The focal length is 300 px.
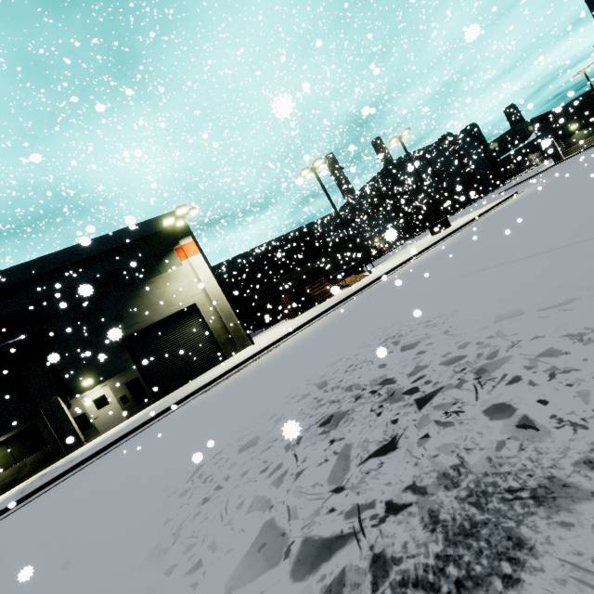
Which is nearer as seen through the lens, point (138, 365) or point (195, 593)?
point (195, 593)

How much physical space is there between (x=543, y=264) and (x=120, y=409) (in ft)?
69.1

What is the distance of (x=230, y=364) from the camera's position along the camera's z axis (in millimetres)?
16078

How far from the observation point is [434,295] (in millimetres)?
8227

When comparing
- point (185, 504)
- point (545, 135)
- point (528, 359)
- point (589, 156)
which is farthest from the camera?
point (545, 135)

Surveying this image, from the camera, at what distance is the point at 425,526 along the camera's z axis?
215 cm

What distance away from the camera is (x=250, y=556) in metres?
2.77

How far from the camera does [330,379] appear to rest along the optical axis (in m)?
6.20

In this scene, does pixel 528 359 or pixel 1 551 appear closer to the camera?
pixel 528 359

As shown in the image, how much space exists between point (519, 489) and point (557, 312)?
9.70ft

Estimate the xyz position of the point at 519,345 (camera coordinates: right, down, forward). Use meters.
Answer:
(2.77, 0.61, 3.71)

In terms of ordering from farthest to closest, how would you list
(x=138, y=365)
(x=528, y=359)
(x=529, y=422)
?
1. (x=138, y=365)
2. (x=528, y=359)
3. (x=529, y=422)

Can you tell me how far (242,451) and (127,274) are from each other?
18153mm

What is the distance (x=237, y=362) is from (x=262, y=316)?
45.4 ft

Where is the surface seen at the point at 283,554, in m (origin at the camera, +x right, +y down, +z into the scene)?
(-0.12, 2.23, 2.57)

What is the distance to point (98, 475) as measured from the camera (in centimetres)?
900

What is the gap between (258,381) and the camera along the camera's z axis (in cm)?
961

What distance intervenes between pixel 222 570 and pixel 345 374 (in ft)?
12.4

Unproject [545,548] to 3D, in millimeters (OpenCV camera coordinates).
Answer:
(1390, 1411, 1663)

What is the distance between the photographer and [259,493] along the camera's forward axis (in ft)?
11.9

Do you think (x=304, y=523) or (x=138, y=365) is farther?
(x=138, y=365)

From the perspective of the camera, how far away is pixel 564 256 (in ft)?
19.0

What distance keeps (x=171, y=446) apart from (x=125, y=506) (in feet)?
7.42
